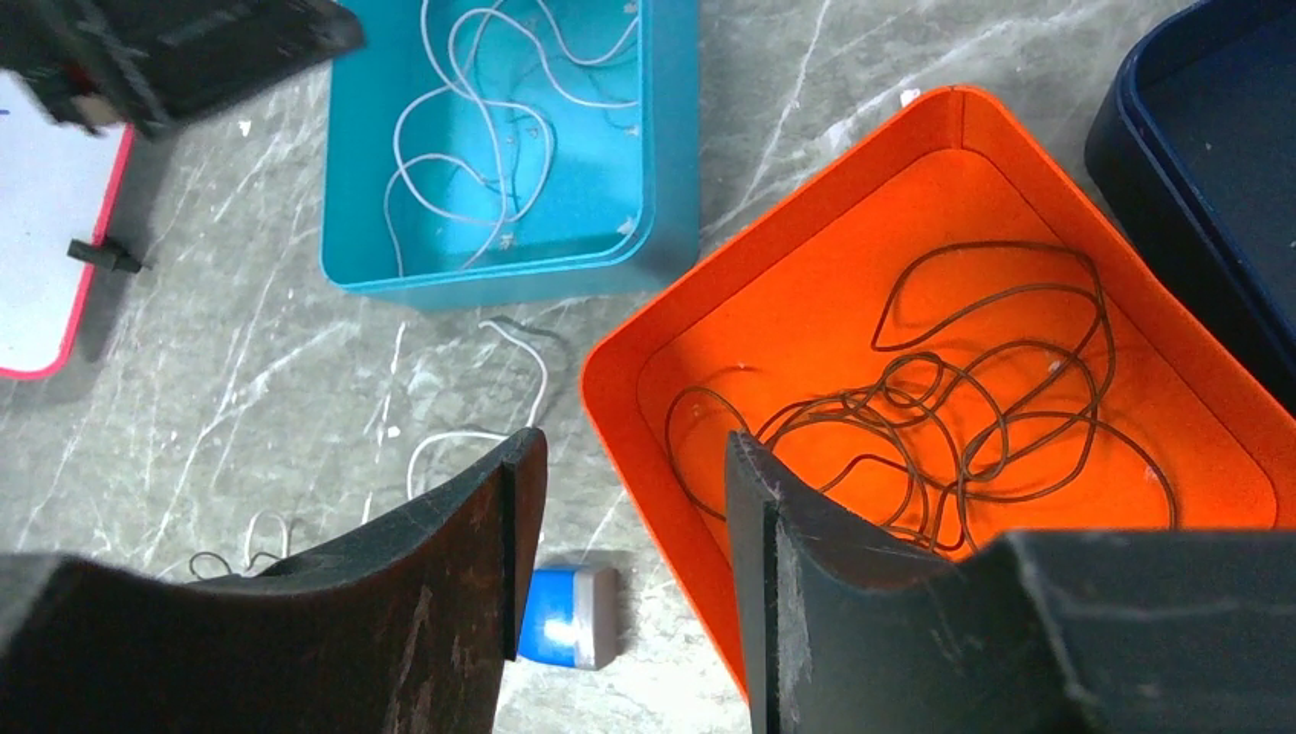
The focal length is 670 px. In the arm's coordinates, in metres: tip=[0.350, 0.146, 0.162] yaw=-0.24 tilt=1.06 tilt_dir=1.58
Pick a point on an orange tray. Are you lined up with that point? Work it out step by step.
Orange tray: pixel (758, 329)
Spot straight below the gripper: (788, 450)
Offset right in the image ≈ -0.011 m
Offset up in the image ≈ 0.054 m
Image right, in the arm's axes = (cos(yaw), sin(yaw)) = (cos(-0.24), sin(-0.24)) = (0.971, -0.238)
Image up, in the arm's axes = (-sin(yaw), cos(yaw)) = (0.238, 0.971)
Move = offset right × image right + offset up × image up = -0.011 × (0.971, -0.238) + 0.054 × (0.238, 0.971) = (0.002, 0.055) m
Target = tip + move = (0.350, 0.146) + (0.002, 0.055) = (0.352, 0.201) m
Distance to move = √(0.002² + 0.055²) = 0.055 m
Lined up (within 0.02 m)? 0.055 ≥ 0.02, so no
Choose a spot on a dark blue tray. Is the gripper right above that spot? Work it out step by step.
Dark blue tray: pixel (1203, 129)
Spot straight below the gripper: (788, 450)
Offset right in the image ≈ 0.156 m
Offset up in the image ≈ 0.115 m
Image right, in the arm's axes = (cos(yaw), sin(yaw)) = (cos(-0.24), sin(-0.24)) = (0.971, -0.238)
Image up, in the arm's axes = (-sin(yaw), cos(yaw)) = (0.238, 0.971)
Move = offset right × image right + offset up × image up = 0.156 × (0.971, -0.238) + 0.115 × (0.238, 0.971) = (0.179, 0.075) m
Target = tip + move = (0.350, 0.146) + (0.179, 0.075) = (0.529, 0.221) m
Distance to move = √(0.179² + 0.075²) = 0.194 m
Lined up (within 0.02 m)? 0.194 ≥ 0.02, so no
